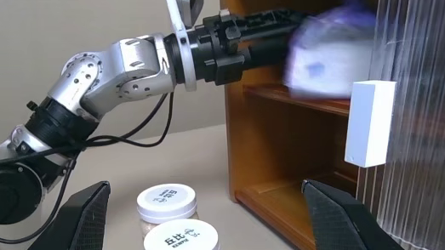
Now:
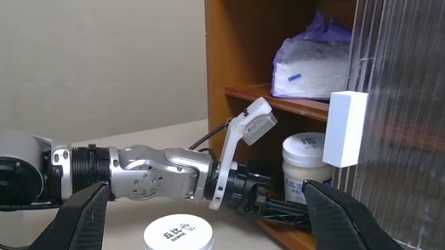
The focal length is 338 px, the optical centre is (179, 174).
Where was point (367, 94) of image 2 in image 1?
[395, 83]
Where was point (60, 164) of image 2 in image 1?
moved
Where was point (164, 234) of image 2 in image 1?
[166, 240]
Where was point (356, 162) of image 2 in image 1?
[383, 161]
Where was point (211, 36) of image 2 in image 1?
hidden
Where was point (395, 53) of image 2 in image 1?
[427, 32]
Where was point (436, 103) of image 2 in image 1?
out of view
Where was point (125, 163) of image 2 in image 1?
moved
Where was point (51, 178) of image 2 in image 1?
moved
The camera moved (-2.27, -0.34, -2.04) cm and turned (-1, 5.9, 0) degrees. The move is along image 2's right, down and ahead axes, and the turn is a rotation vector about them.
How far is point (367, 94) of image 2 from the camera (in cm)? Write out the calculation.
Same point in image 1: (395, 83)
Lens distortion: small
Corrected for the turn = (395, 83) rotated by (1, -5.9, 0) degrees = (350, 82)
Parallax in x = 350 − 367 = -17 px
Pixels from centre = 350 − 179 = 171 px
Depth = (focal length × move right − pixels from centre × move ahead) ÷ parallax = (338 × (-2.27) − 171 × (-2.04)) ÷ (-17) = (-767.26 − (-348.84)) ÷ (-17) = -418.42 ÷ (-17) = 24.6 cm
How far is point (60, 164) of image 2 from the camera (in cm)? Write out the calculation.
Same point in image 1: it moved, so can't triangulate
Depth ≈ 33.0 cm
